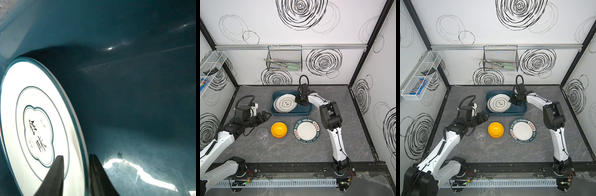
the dark teal plastic bin at (143, 68) z distance from camera = 10.5 cm.
the surface at (29, 124) z distance from camera = 14.7 cm.
the surface at (32, 146) z distance from camera = 15.3 cm.
